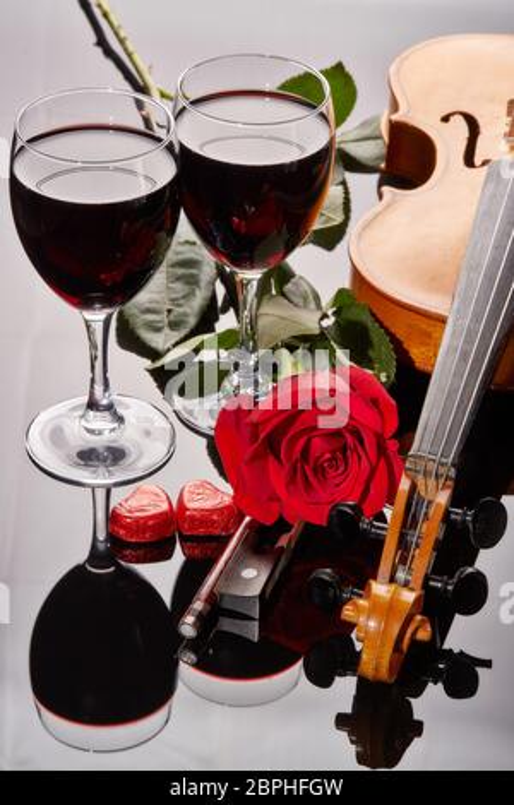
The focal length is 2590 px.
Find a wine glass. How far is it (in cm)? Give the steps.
Position in the image: (96, 261)
Edge pixels: (93, 89), (100, 483)
Apparent size = √((100 − 93)² + (483 − 89)²) = 394 px
Physical size ≈ 16.0 cm
Distance = focal length × physical size / apparent size = 2590 × 16.0 / 394 = 105.2 cm
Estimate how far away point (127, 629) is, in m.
1.004
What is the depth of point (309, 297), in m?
1.156
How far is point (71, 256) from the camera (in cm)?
103.2
